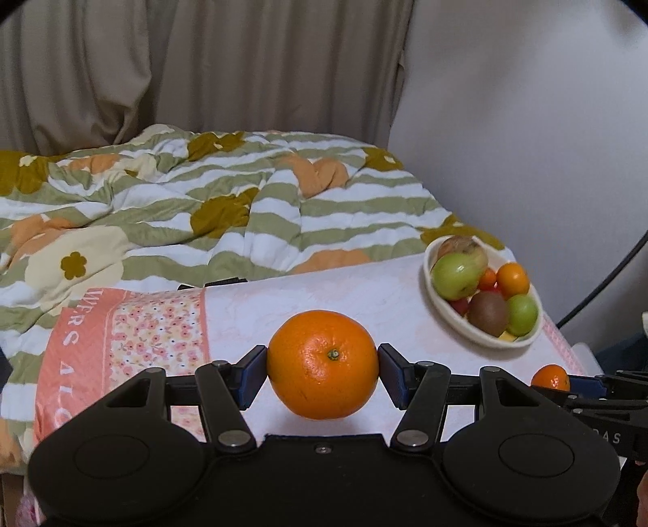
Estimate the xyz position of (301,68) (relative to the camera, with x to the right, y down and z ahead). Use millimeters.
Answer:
(-96, -931, 1076)

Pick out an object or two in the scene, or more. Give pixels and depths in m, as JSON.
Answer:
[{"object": "rumpled green-striped flowered quilt", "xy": [203, 195], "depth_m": 0.753}, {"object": "mandarin", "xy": [550, 378], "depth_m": 0.168}]

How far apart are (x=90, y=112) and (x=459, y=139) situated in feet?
4.703

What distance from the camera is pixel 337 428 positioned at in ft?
0.805

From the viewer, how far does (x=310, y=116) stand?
1283 millimetres

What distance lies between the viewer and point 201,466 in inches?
1.94

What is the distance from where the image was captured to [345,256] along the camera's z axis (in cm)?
62.4

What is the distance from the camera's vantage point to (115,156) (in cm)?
76.7

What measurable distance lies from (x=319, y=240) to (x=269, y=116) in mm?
850

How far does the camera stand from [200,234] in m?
0.649

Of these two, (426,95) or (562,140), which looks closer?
(562,140)

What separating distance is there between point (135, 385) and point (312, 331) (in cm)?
7.8

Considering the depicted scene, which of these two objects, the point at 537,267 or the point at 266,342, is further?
the point at 537,267

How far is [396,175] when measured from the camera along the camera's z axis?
3.288ft

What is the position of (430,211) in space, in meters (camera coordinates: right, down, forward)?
(0.327, -0.221, 0.876)

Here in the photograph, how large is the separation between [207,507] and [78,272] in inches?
26.68

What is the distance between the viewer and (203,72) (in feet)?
3.147

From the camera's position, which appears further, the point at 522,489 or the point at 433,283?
the point at 433,283
